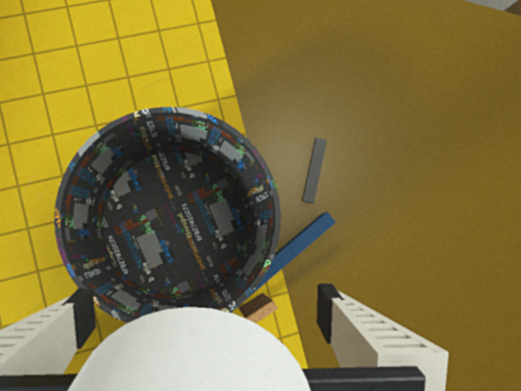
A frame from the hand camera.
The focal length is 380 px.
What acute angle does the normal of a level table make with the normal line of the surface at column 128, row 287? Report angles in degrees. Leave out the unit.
84

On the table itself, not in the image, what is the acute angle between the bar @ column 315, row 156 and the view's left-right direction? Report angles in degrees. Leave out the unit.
77

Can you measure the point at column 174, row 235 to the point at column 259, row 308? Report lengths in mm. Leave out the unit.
123

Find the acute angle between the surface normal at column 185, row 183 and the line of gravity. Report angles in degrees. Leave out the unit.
0

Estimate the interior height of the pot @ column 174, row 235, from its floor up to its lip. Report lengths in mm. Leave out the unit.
116

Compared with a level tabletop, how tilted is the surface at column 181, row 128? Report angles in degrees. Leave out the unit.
87

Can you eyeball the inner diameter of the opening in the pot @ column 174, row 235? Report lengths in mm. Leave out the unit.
173

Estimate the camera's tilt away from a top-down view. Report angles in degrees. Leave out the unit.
12

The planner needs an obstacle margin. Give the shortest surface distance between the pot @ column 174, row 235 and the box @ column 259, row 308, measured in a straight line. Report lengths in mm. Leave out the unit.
30

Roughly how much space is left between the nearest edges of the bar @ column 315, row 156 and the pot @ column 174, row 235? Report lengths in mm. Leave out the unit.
63

